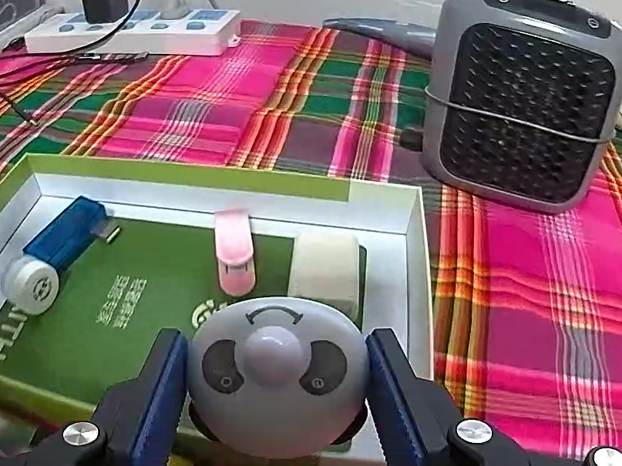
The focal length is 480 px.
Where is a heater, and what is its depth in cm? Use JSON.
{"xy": [526, 92], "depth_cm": 22.6}
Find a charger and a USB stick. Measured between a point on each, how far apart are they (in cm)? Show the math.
Charger: at (327, 273), depth ~ 21.8 cm
USB stick: at (67, 234), depth ~ 24.5 cm
Difference in the image plane ~ 13.9 cm
Depth difference = 24.5 - 21.8 = 2.7 cm
Straight-line distance = sqrt(difference in the image plane**2 + depth difference**2) = sqrt(13.9**2 + 2.7**2) = 14.2 cm
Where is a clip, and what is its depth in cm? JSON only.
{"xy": [234, 253], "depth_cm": 22.0}
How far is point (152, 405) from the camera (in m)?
0.088
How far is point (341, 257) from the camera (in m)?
0.224
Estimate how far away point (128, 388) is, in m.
0.092
